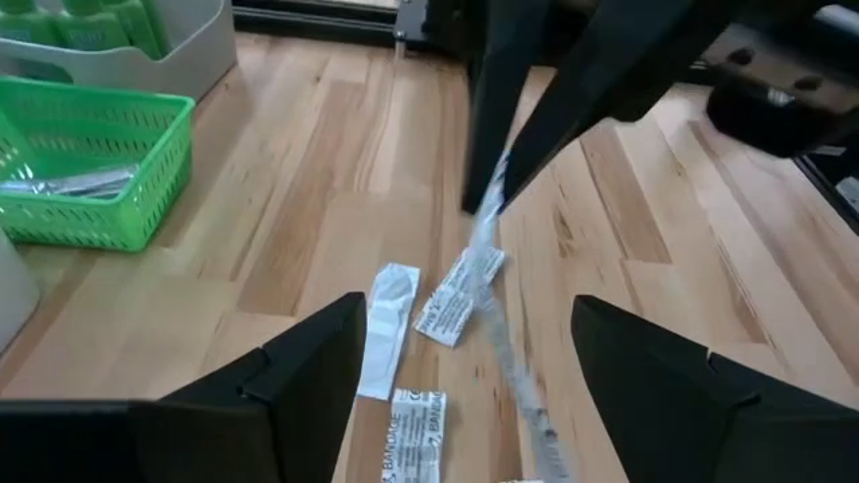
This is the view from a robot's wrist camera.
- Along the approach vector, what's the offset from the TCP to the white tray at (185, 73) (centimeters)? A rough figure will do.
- Roughly 30cm.
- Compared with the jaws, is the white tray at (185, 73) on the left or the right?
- Left, judging by the image.
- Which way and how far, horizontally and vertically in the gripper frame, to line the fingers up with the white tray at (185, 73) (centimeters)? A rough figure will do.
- The gripper should go 22cm left and 7cm up.
